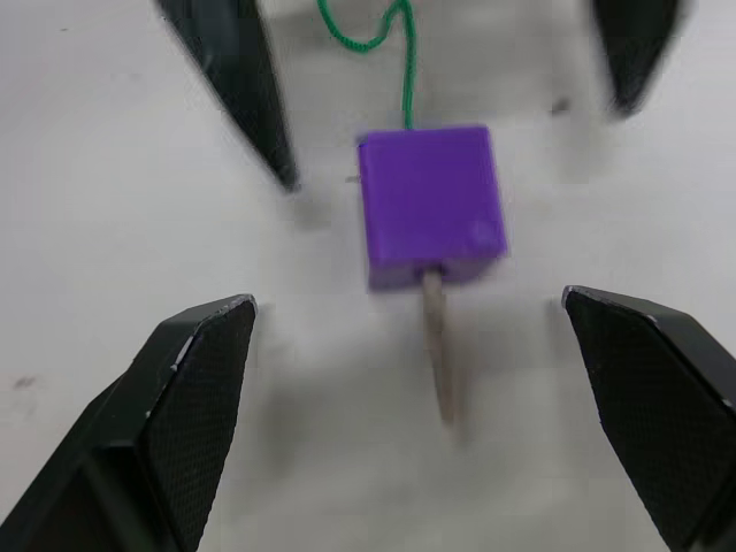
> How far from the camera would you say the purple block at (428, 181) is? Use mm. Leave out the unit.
93
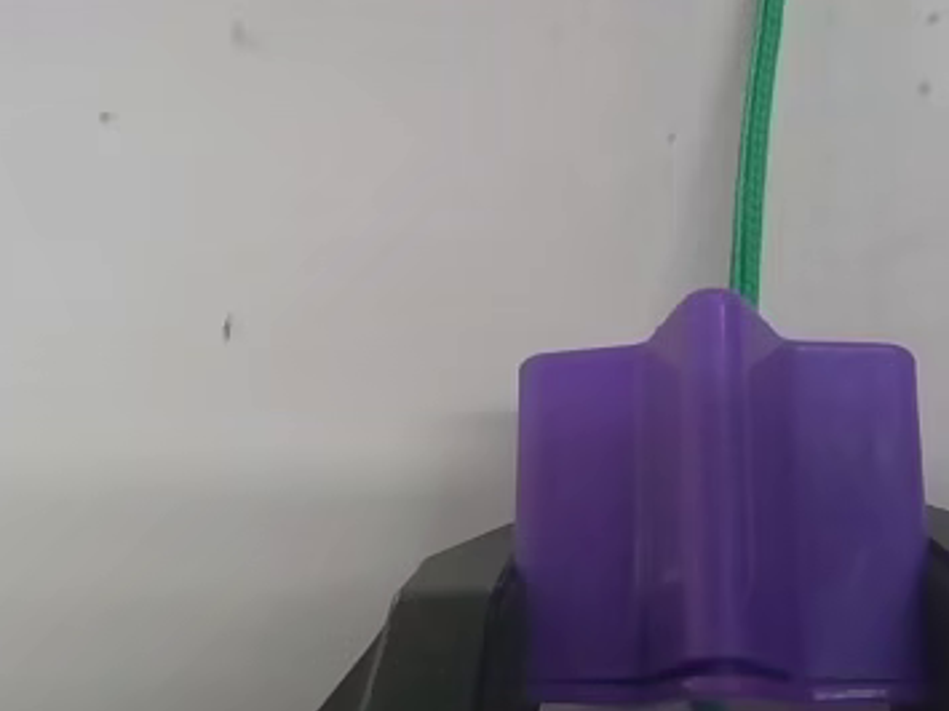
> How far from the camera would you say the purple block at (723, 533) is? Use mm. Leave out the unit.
77
